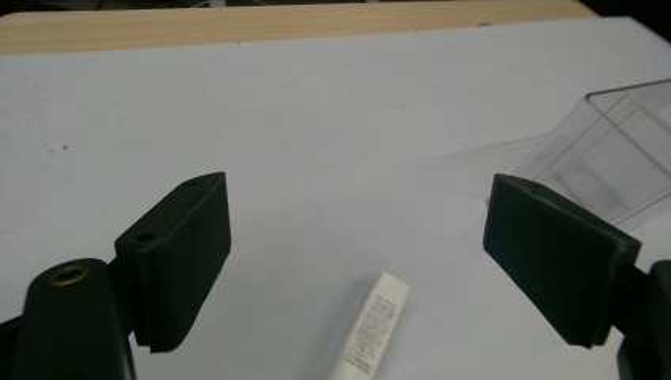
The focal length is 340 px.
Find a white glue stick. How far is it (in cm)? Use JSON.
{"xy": [360, 357], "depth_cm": 16.2}
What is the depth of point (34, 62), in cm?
25.7
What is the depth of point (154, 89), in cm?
26.4
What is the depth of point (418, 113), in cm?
30.4
